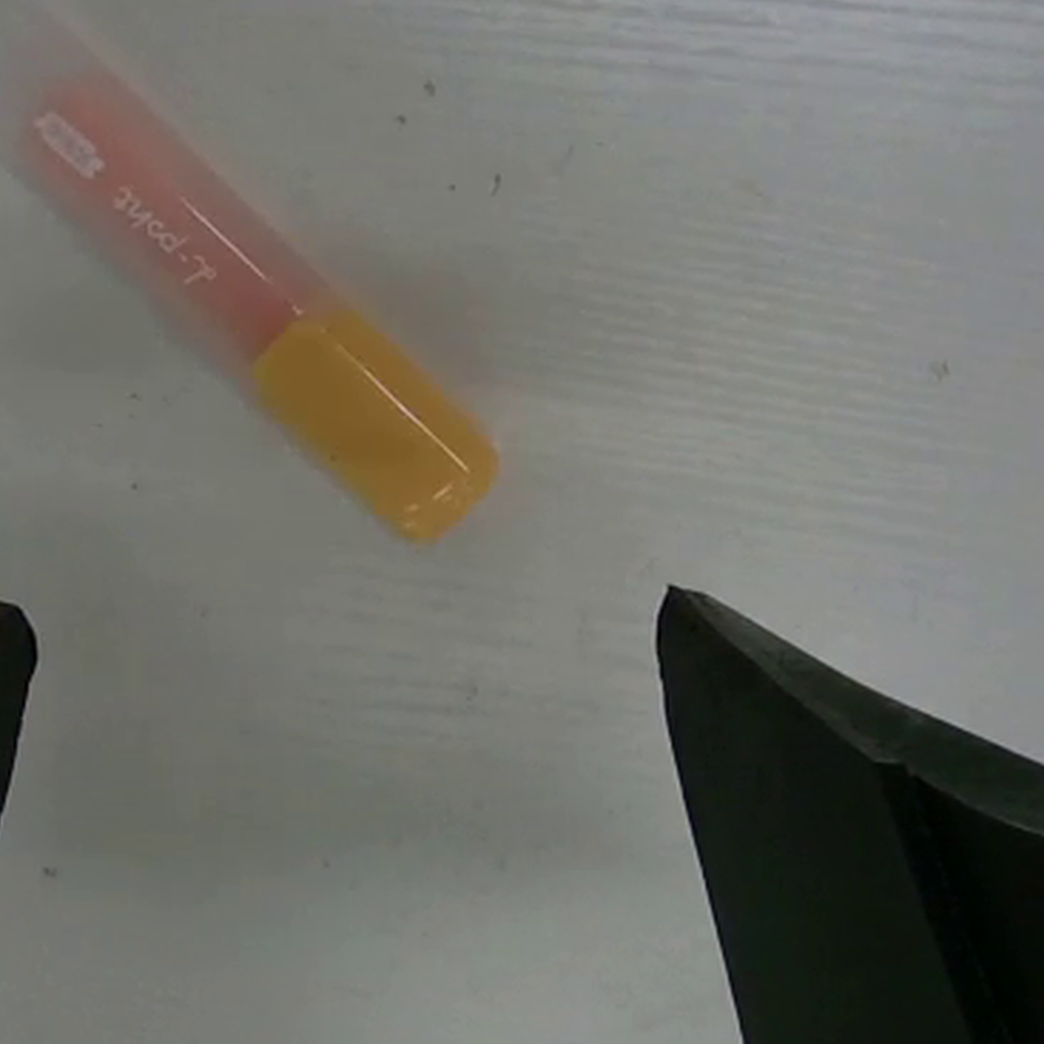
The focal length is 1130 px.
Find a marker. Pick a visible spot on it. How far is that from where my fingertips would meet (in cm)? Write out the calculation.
Where the fingertips would meet: at (341, 622), depth ≈ 14.9 cm
Marker: at (24, 83), depth ≈ 19.6 cm
Forward = object depth − fingertip depth = 19.6 − 14.9 = 4.7 cm
Right of the fingertips ≈ -5.7 cm
Down from the fingertips ≈ -8.8 cm
Straight-line distance = √(forward² + right² + down²) = √(4.7² + (-5.7)² + (-8.8)²) = 11.5 cm
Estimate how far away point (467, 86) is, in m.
0.191
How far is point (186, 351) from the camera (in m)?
0.208
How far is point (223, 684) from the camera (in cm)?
22.7
